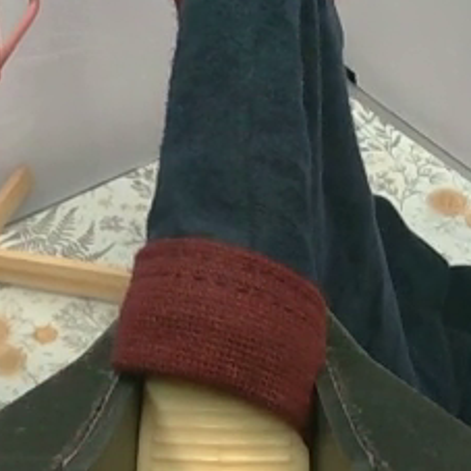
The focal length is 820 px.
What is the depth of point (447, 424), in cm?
8.6
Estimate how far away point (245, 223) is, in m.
0.102
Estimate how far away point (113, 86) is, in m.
0.859
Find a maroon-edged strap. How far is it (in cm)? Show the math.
Pixel: (218, 316)
Endpoints: (208, 385), (252, 253)
Apparent size = √((252 − 208)² + (385 − 253)²) = 139 px
Physical size ≈ 1.7 cm
Distance = focal length × physical size / apparent size = 820 × 1.7 / 139 = 10.0 cm
